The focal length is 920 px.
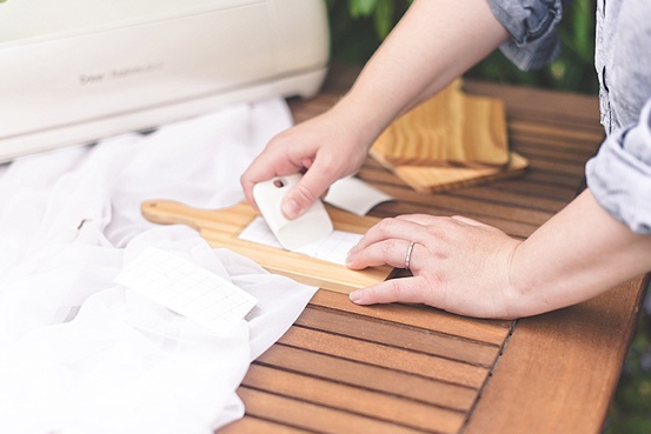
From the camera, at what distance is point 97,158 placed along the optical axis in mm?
1257

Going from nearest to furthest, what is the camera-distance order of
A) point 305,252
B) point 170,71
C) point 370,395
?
point 370,395, point 305,252, point 170,71

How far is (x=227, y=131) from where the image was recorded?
53.6 inches

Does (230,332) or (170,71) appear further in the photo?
(170,71)

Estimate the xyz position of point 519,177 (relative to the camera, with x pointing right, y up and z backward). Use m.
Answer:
(0.28, 0.06, -1.32)

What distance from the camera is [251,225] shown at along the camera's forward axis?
3.76 feet

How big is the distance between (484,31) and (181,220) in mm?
461

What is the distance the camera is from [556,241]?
35.8 inches

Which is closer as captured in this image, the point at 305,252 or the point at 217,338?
the point at 217,338

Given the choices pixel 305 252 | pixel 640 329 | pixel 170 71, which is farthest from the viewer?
pixel 640 329

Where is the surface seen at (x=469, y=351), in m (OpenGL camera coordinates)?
(0.14, -0.14, -0.93)

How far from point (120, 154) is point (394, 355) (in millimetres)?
554

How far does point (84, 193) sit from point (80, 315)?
28cm

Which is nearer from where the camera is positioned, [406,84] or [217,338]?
[217,338]

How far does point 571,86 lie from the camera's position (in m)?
1.99

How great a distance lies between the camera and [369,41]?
6.27 ft

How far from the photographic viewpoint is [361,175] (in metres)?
1.32

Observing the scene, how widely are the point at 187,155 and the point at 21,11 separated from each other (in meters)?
0.29

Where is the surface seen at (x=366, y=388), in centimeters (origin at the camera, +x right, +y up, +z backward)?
(4, -16, -87)

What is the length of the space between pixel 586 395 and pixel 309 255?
36 cm

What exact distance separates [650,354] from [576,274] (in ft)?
3.83

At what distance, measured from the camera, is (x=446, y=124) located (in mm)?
1422

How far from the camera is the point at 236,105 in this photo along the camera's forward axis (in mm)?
1423
